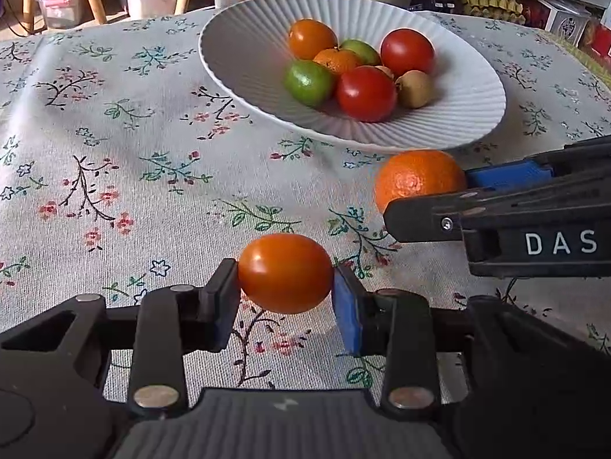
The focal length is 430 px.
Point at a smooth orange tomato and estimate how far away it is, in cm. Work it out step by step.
Location: (286, 271)
Edges: (285, 233), (285, 314)
Size in the image = 314 - 233 = 81 px
Actual size ≈ 2.7 cm
Distance from the camera = focal length · actual size / size in the image = 430 · 2.7 / 81 = 14.3 cm
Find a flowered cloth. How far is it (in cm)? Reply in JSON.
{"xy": [8, 179], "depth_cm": 20.9}
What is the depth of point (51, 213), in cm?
19.9
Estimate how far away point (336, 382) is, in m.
0.157
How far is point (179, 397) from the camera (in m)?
0.061
